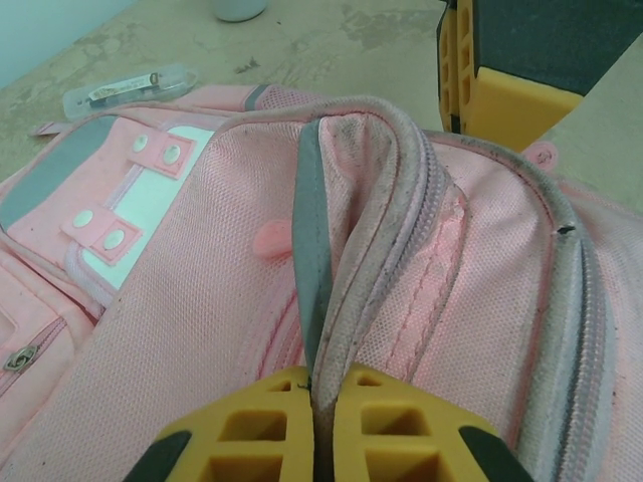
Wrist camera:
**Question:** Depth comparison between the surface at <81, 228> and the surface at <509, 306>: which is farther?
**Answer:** the surface at <81, 228>

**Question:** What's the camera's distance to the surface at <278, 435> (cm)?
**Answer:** 7.2 cm

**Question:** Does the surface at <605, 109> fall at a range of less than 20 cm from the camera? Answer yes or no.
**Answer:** no

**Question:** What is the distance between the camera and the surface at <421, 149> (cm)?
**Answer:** 8.9 cm

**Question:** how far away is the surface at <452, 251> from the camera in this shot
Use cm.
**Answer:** 10.4 cm

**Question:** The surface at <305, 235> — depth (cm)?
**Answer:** 10.0 cm

